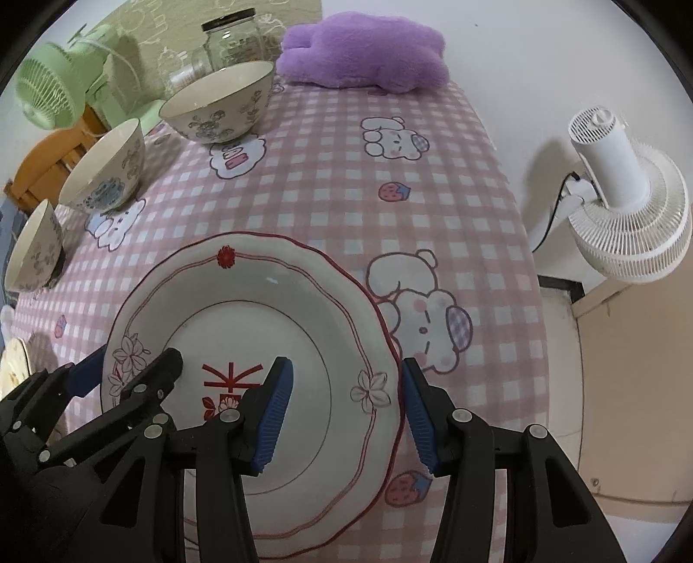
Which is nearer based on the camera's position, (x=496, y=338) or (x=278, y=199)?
(x=496, y=338)

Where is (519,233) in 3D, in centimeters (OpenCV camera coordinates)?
(13.8, -5.0, 17.4)

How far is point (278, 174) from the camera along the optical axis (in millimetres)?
205

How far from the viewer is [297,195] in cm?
19.3

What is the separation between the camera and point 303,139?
0.223 meters

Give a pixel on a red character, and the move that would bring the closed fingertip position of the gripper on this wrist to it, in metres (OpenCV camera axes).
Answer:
(230, 376), offset (-0.065, 0.008, 0.006)

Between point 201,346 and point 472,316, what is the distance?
0.165 m

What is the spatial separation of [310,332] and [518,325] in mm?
131

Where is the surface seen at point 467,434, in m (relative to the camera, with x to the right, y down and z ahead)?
(0.038, 0.042, 0.067)

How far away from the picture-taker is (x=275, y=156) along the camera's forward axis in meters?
0.215

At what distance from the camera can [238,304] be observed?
0.480ft

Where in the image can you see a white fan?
(627, 216)

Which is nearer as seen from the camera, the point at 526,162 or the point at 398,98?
the point at 398,98

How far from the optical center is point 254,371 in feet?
0.443

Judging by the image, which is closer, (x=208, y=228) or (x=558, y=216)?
(x=208, y=228)

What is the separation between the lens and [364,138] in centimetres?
21.9

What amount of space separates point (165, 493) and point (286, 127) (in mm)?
301

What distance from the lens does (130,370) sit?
12.2cm

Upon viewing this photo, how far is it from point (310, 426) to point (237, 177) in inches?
8.14
